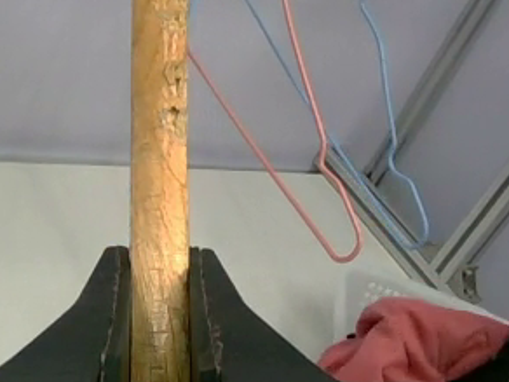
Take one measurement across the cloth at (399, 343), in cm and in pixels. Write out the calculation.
True size ≈ 14.9 cm
Edge pixels: (339, 343), (504, 343)
Apparent size = 504 − 339 = 165 px
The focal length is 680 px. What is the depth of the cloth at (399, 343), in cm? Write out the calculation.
Distance from the camera = focal length × true size / apparent size = 680 × 14.9 / 165 = 61.4 cm
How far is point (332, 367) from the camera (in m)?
0.655
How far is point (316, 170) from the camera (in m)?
1.221
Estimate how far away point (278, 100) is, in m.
1.076
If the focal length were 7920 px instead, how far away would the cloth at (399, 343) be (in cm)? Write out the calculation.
Distance from the camera = focal length × true size / apparent size = 7920 × 14.9 / 165 = 715.2 cm
